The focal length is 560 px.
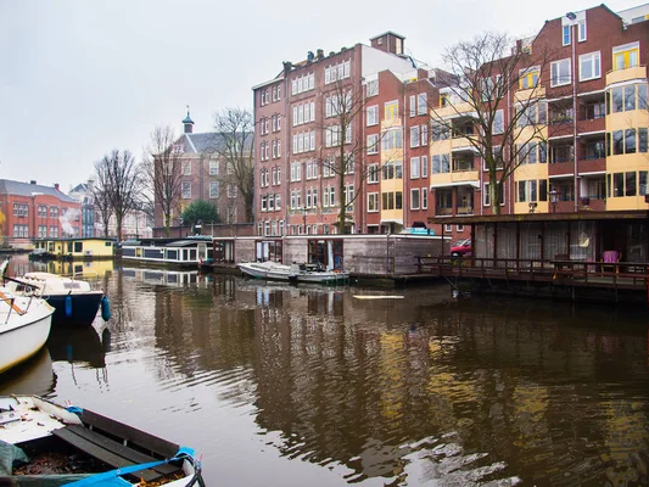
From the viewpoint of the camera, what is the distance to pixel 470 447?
9135mm

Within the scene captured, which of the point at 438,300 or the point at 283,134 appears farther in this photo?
the point at 283,134

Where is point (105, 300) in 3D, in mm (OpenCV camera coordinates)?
(-8695, 2245, 21984)

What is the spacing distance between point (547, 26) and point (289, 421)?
43.5 m

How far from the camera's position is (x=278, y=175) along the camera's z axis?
6898 cm

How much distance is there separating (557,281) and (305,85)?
45.6 metres

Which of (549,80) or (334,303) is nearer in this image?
(334,303)

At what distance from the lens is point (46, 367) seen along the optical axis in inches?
599

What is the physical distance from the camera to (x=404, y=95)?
179ft

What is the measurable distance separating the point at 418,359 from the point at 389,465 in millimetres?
7244

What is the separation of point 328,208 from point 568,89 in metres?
27.0

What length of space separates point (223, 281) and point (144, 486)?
3776 cm

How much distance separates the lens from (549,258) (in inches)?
1190

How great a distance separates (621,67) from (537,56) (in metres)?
6.40

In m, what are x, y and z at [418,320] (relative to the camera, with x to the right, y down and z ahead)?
(3.78, 3.12, 22.61)

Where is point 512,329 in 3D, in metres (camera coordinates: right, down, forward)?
(6.78, 3.11, 20.30)

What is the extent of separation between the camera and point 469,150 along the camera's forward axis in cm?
4906

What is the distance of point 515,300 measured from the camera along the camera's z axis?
93.8 feet

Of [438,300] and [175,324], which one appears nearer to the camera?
[175,324]

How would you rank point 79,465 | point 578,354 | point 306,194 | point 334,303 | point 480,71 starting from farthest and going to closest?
point 306,194 → point 480,71 → point 334,303 → point 578,354 → point 79,465

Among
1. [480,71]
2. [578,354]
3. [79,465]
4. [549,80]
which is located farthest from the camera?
[549,80]

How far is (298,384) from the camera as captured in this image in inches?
513

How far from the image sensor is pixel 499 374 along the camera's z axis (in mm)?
13808
